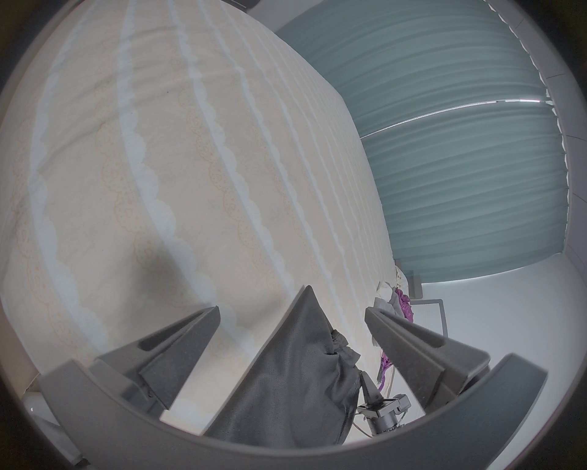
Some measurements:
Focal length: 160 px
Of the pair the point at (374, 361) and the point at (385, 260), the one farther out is the point at (385, 260).
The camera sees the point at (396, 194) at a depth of 1311 mm.
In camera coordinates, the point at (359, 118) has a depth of 1162 mm.
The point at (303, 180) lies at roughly 236 mm from the camera.
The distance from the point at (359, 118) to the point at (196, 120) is 1570 mm.
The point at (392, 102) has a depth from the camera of 959 mm.
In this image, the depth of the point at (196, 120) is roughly 110 mm.
